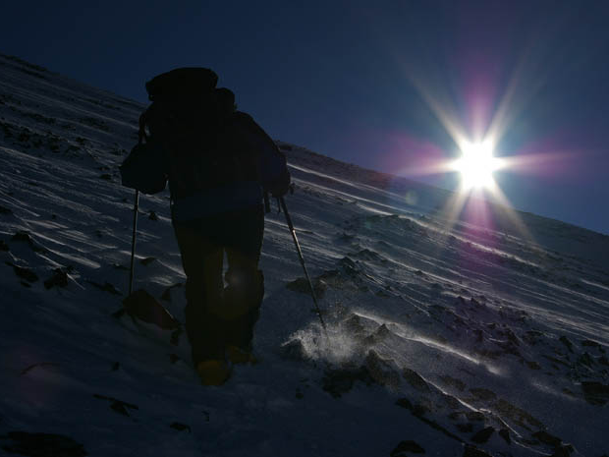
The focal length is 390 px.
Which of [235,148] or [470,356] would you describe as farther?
[470,356]

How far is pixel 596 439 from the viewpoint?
10.7ft

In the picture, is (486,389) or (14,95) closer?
(486,389)

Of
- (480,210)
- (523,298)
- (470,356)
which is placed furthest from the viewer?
(480,210)

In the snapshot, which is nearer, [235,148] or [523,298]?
[235,148]

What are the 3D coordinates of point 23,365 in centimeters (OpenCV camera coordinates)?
(-159, 77, 229)

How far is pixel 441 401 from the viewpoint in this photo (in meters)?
3.22

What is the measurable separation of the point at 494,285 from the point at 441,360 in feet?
16.4

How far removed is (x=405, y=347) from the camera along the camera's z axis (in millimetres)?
4015

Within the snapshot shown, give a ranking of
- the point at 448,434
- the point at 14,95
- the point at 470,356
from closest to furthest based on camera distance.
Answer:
the point at 448,434
the point at 470,356
the point at 14,95

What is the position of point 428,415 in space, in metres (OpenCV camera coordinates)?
(0.96, 1.45, 3.02)

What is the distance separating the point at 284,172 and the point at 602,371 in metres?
4.67

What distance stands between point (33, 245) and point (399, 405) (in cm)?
367

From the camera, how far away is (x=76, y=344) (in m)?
2.76

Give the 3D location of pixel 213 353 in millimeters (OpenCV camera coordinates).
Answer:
(-657, 905, 2883)

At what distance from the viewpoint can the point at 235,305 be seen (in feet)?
10.3

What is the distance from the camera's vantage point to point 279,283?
16.3 ft

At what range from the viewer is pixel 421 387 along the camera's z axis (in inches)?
131

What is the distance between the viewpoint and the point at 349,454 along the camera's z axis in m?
2.47

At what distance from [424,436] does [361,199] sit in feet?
55.4

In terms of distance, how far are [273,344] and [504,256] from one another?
1132 cm

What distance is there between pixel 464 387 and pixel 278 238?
4028 mm

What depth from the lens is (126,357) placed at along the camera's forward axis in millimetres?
2852
